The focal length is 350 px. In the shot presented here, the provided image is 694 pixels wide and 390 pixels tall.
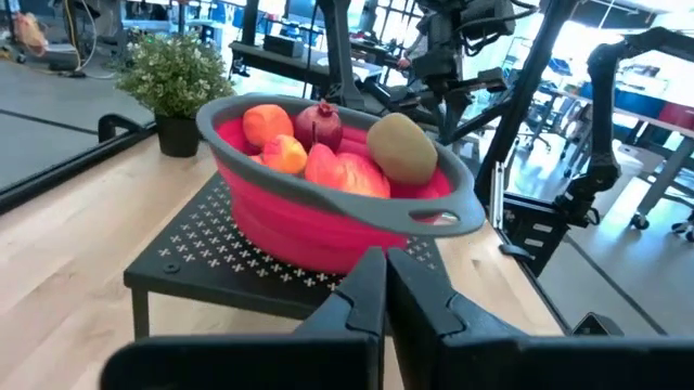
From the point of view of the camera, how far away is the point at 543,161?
481.4 centimetres

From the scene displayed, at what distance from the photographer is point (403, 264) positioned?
0.299ft

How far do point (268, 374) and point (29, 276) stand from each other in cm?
45.7

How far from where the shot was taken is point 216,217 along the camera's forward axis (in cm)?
28.2

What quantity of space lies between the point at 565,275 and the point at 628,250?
1.12 meters

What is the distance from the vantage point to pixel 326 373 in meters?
0.04

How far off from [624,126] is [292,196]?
558.1cm

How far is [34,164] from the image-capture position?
2170 millimetres

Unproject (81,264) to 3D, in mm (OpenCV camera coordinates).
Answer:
(-298, 74, 385)

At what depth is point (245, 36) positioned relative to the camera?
127.1cm

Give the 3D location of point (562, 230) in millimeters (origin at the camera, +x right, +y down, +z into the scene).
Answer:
(523, 78, 859)

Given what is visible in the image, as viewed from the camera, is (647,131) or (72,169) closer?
(72,169)

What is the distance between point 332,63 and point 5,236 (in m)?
0.59

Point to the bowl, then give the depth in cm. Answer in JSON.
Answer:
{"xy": [324, 234], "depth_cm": 20.9}

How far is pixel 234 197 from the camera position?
23.5 centimetres

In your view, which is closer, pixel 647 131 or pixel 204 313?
pixel 204 313

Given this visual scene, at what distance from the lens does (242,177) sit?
0.20 metres

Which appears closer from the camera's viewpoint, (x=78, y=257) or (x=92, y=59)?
(x=78, y=257)
